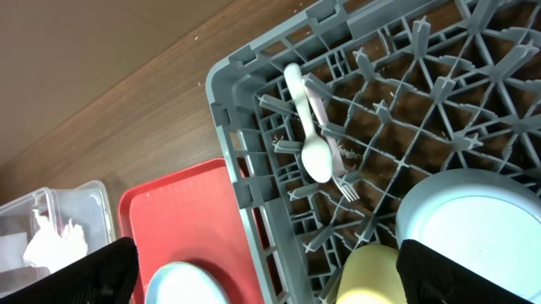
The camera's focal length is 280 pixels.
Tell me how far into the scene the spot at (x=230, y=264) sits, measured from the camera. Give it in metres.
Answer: Close to 0.414 metres.
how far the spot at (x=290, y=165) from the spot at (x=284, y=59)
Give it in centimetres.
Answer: They're about 13.3 centimetres apart.
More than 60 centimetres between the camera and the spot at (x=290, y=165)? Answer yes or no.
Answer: No.
